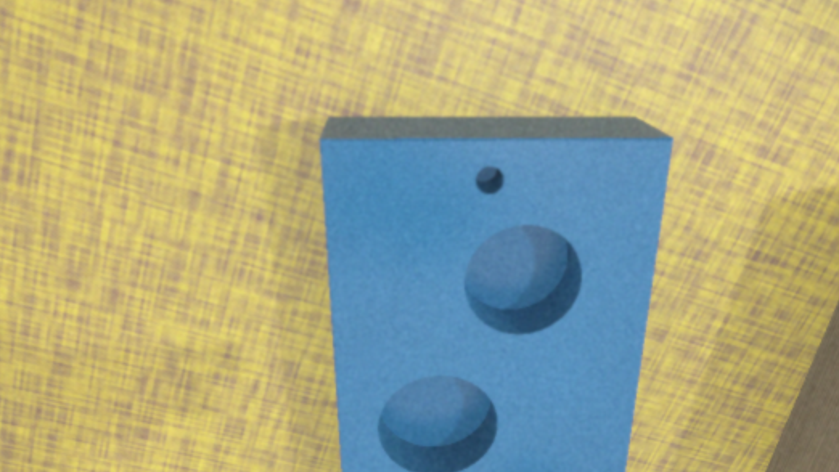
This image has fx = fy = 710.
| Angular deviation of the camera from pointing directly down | 19° |
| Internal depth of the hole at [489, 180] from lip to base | 0.012 m |
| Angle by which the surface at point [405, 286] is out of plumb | 90° |
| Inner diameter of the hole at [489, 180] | 0.007 m |
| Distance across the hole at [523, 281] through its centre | 0.029 m |
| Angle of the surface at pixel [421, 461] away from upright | 0° |
